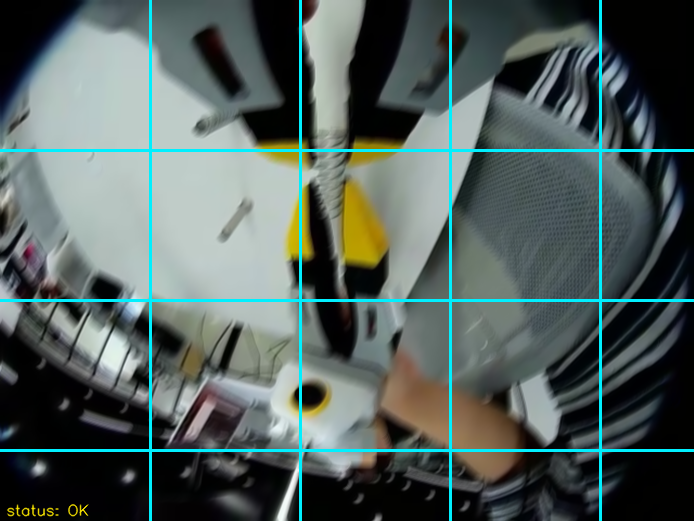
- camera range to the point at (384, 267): 13.5 centimetres
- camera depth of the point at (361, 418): 13.0 centimetres
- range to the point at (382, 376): 15.4 centimetres
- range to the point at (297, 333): 17.9 centimetres
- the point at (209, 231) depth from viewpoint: 30.1 centimetres
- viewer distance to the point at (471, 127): 15.3 centimetres
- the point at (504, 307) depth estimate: 20.8 centimetres
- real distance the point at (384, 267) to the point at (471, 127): 15.3 centimetres
